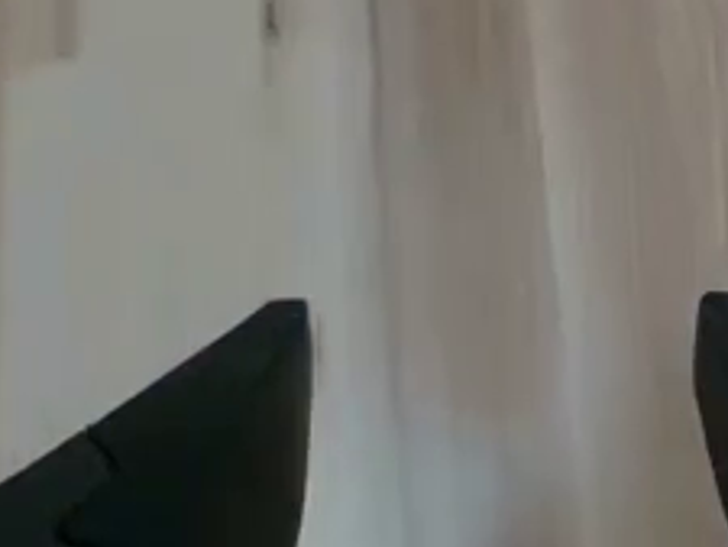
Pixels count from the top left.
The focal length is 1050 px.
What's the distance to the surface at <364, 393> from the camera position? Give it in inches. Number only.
8.3
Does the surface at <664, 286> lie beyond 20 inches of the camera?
no
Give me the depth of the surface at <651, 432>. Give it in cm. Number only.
19.0
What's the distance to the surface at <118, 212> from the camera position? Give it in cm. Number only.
23.9
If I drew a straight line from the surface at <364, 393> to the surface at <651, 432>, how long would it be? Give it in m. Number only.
0.056
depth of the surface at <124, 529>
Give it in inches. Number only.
2.5
